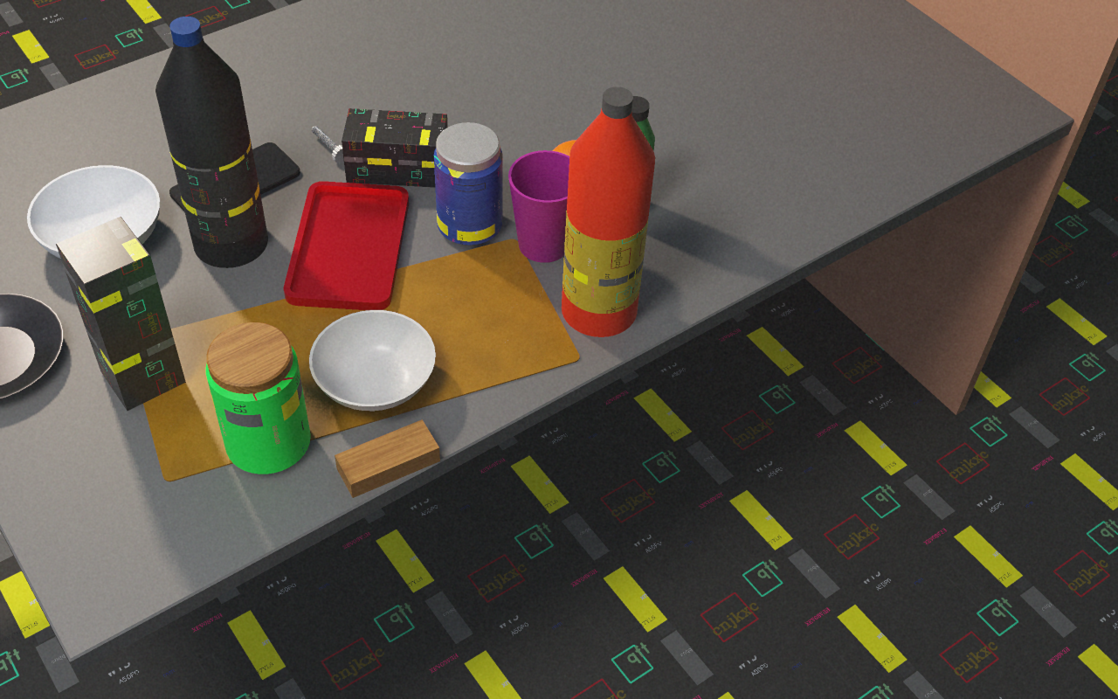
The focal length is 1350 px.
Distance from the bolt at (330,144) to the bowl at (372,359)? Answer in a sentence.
I'd say 35 cm.
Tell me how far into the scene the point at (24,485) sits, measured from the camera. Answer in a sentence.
The point at (24,485) sits about 138 cm away.
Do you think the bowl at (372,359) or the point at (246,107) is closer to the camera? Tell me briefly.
The bowl at (372,359), I think.
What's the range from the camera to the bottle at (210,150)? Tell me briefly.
Looks like 144 cm.
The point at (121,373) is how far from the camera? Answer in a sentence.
The point at (121,373) sits about 139 cm away.
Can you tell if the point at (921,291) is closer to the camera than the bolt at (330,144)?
No.
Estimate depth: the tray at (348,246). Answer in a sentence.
I'd say 160 cm.
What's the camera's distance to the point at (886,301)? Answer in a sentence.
That's 232 cm.
